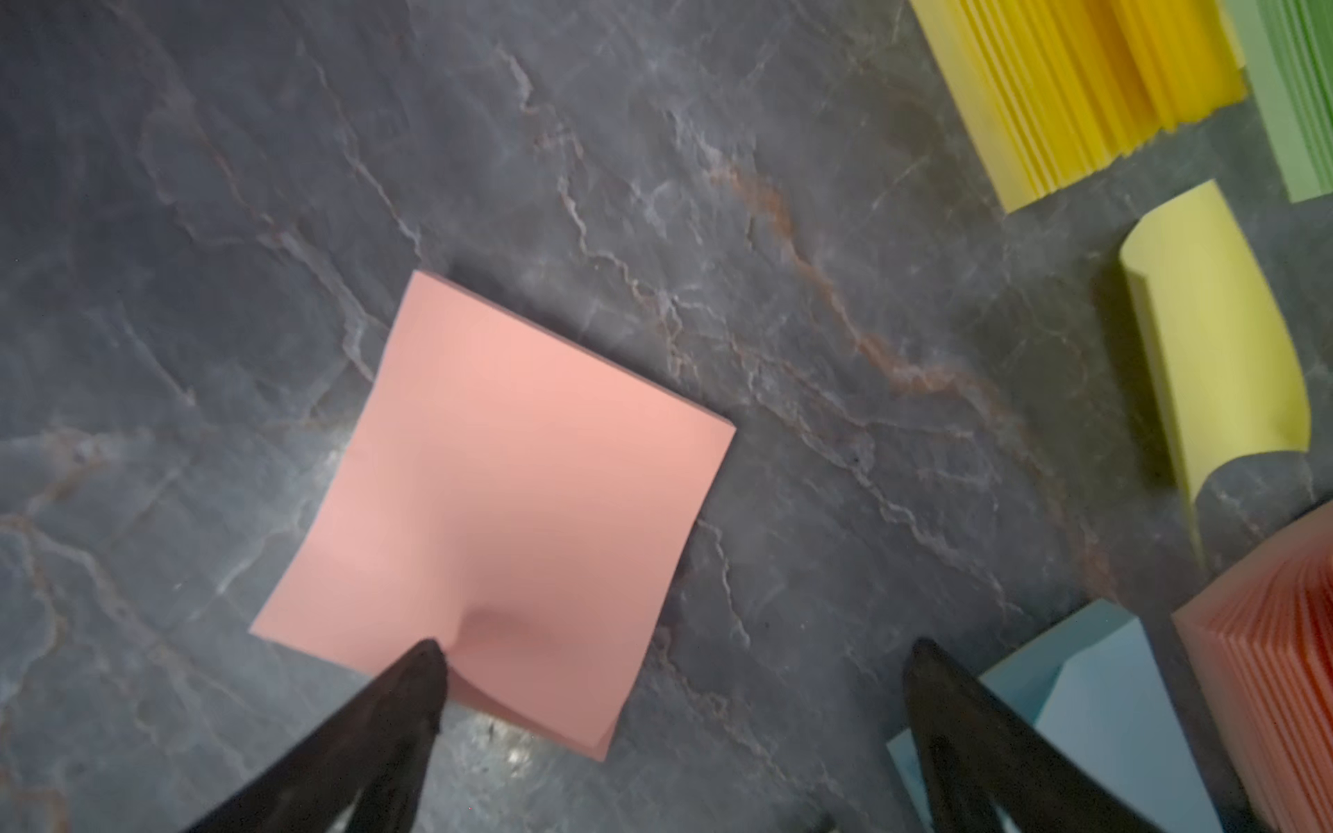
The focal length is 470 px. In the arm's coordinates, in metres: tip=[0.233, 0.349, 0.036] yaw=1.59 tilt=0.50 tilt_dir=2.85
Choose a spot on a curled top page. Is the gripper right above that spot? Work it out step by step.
Curled top page: at (511, 505)
Where the gripper would land: (657, 621)
Gap right in the picture ≈ -0.035 m
Gap up in the picture ≈ 0.029 m
Picture right, in the arm's axes = (cos(yaw), sin(yaw)) = (cos(1.59), sin(1.59)) = (-0.019, 1.000)
Picture up, in the arm's axes = (-sin(yaw), cos(yaw)) = (-1.000, -0.019)
Move = gap right * picture right + gap up * picture up = -0.035 * (-0.019, 1.000) + 0.029 * (-1.000, -0.019) = (-0.028, -0.036) m
Goal = tip + move = (0.233, 0.349) + (-0.028, -0.036) = (0.205, 0.313) m
Length of the move = sqrt((-0.028)^2 + (-0.036)^2) = 0.046 m
Lined up (within 0.02 m)? 0.046 >= 0.02, so no
